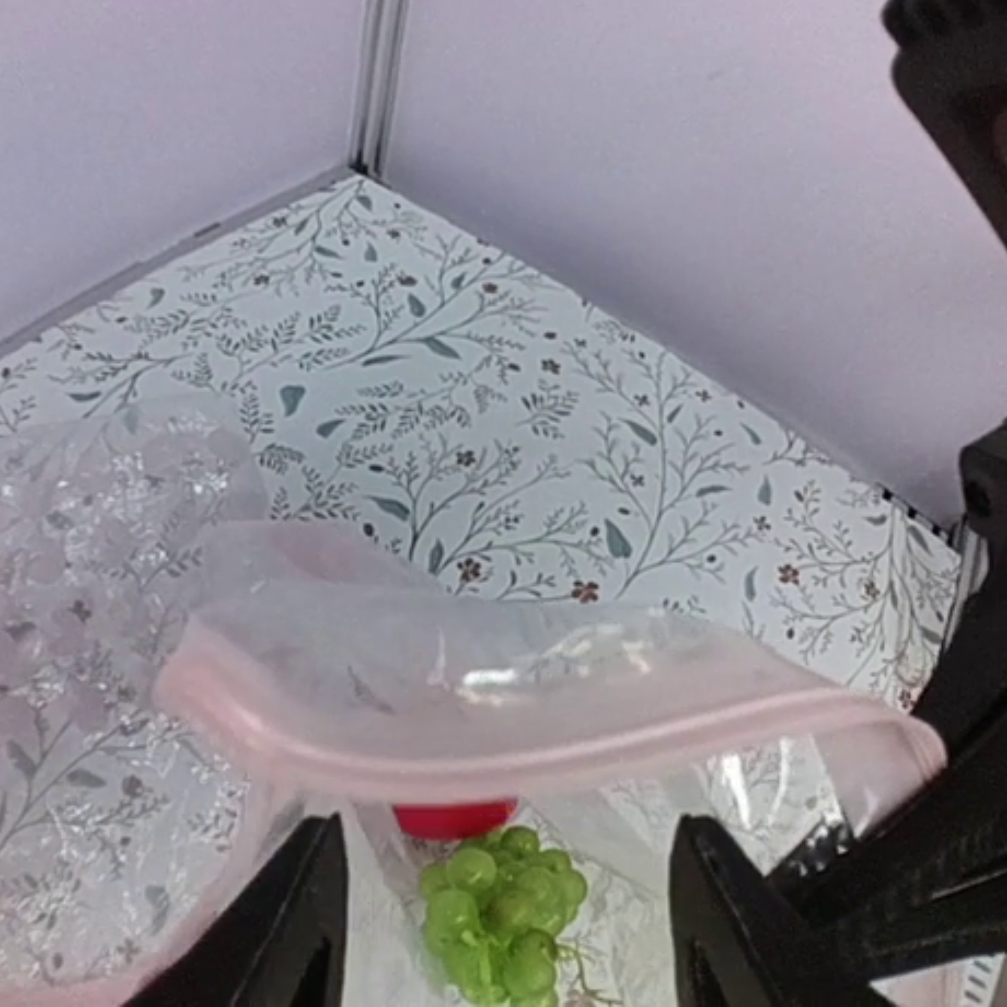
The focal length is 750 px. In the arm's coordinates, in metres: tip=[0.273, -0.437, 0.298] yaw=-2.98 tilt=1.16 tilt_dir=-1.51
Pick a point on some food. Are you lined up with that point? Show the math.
Food: pixel (502, 896)
Going straight down, the gripper lands at: (373, 952)
Offset right in the picture: about 0.041 m
Offset up in the picture: about 0.020 m
Picture right, in the arm's axes = (cos(yaw), sin(yaw)) = (cos(-2.98), sin(-2.98)) = (-0.987, -0.161)
Picture up, in the arm's axes = (-sin(yaw), cos(yaw)) = (0.161, -0.987)
Move = offset right * picture right + offset up * picture up = 0.041 * (-0.987, -0.161) + 0.020 * (0.161, -0.987) = (-0.037, -0.026) m
Goal = tip + move = (0.273, -0.437) + (-0.037, -0.026) = (0.236, -0.463) m
Distance to move = sqrt((-0.037)^2 + (-0.026)^2) = 0.045 m
Lined up (within 0.02 m)? 0.045 >= 0.02, so no
